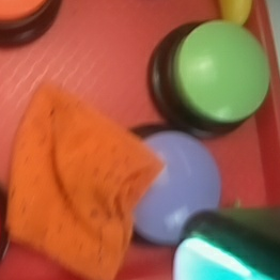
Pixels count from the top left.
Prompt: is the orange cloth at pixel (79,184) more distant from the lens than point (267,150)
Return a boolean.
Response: False

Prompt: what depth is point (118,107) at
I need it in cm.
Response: It's roughly 27.0 cm from the lens.

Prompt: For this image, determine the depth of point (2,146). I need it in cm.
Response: It's about 23.8 cm away.

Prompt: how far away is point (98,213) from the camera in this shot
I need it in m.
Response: Depth: 0.217 m.

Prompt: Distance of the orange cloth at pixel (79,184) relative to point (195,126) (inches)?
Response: Around 4.0 in, point to point.

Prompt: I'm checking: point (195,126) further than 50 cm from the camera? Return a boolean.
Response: False

